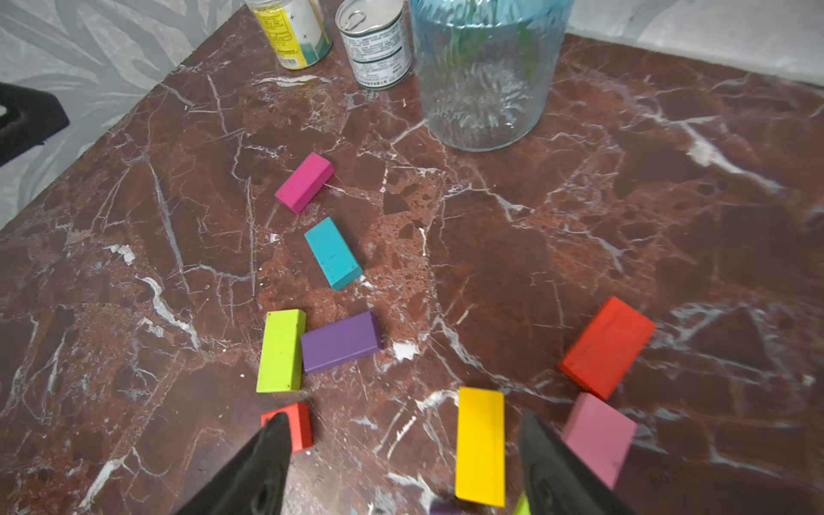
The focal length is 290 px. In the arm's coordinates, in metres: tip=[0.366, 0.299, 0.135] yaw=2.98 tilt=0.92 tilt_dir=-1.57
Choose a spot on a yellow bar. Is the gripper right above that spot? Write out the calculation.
Yellow bar: at (481, 445)
Spot straight below the gripper: (439, 414)
Gap right in the image ~ 0.027 m
Gap up in the image ~ -0.017 m
Image right, in the arm's axes = (cos(yaw), sin(yaw)) = (cos(2.98), sin(2.98)) = (-0.987, 0.161)
Image up, in the arm's axes = (-sin(yaw), cos(yaw)) = (-0.161, -0.987)
Move = gap right * image right + gap up * image up = 0.027 * (-0.987, 0.161) + (-0.017) * (-0.161, -0.987) = (-0.024, 0.021) m
Target = tip + move = (0.366, 0.299) + (-0.024, 0.021) = (0.342, 0.320) m
Length of the move = sqrt((-0.024)**2 + 0.021**2) = 0.032 m
Lined up (within 0.02 m)? 0.032 >= 0.02, so no
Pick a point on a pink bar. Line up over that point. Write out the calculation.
Pink bar: at (598, 439)
Spot straight below the gripper: (439, 414)
Gap right in the image ~ 0.096 m
Gap up in the image ~ -0.012 m
Image right, in the arm's axes = (cos(yaw), sin(yaw)) = (cos(2.98), sin(2.98)) = (-0.987, 0.161)
Image up, in the arm's axes = (-sin(yaw), cos(yaw)) = (-0.161, -0.987)
Move = gap right * image right + gap up * image up = 0.096 * (-0.987, 0.161) + (-0.012) * (-0.161, -0.987) = (-0.093, 0.027) m
Target = tip + move = (0.366, 0.299) + (-0.093, 0.027) = (0.273, 0.326) m
Length of the move = sqrt((-0.093)**2 + 0.027**2) = 0.097 m
Lined up to begin with (within 0.02 m)? 0.097 >= 0.02, so no
